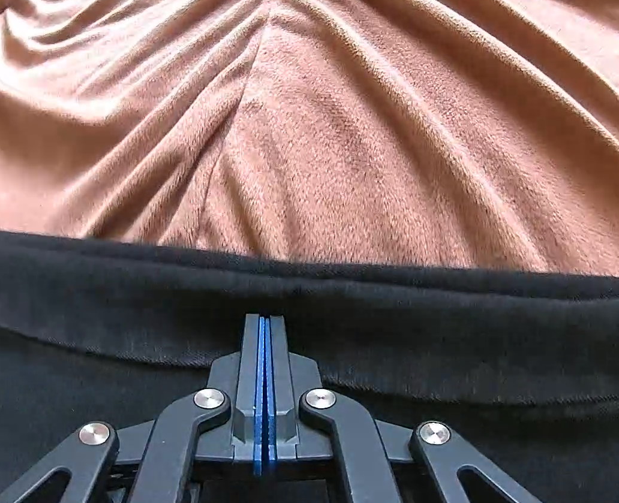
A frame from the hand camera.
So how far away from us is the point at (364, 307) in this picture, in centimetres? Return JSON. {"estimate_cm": 12.1}
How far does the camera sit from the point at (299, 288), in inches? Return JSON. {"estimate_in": 4.8}
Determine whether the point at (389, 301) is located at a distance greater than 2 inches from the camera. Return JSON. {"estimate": true}
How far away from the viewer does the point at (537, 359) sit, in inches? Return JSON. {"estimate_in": 4.4}
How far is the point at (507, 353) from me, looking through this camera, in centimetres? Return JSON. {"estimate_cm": 11.5}
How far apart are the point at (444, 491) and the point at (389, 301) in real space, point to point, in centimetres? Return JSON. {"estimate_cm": 7.0}
